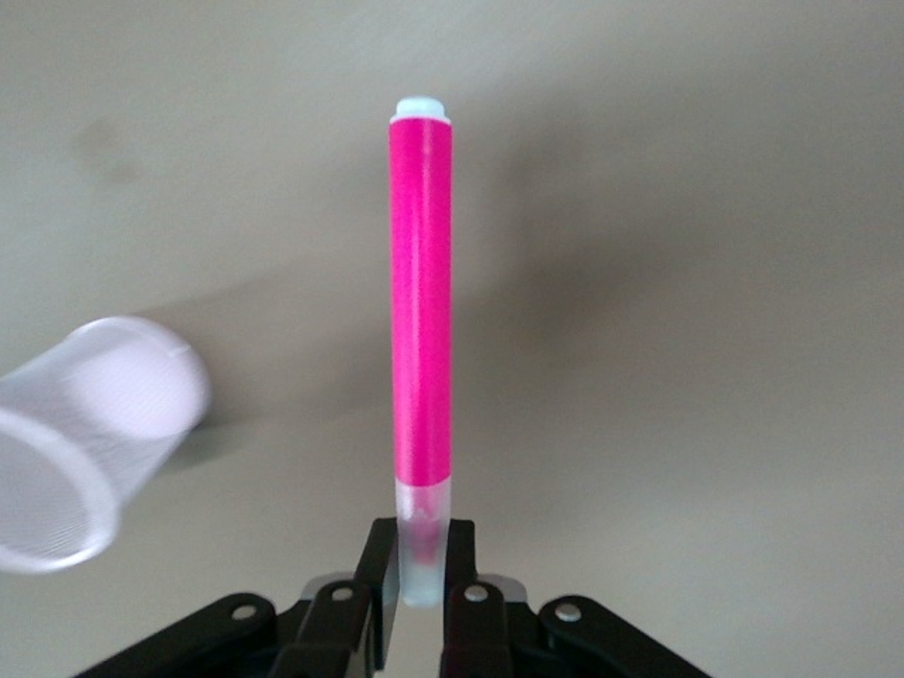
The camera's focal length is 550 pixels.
Input: Guess the length of the pink marker at (421, 325). (Unit: m)
Output: Somewhere around 0.131 meters.
Input: What's the actual width across the pink marker at (421, 325), in m?
Output: About 0.014 meters.
Input: How much distance separates the camera from the pink marker at (421, 325), in m?
Output: Somewhere near 0.133 meters.
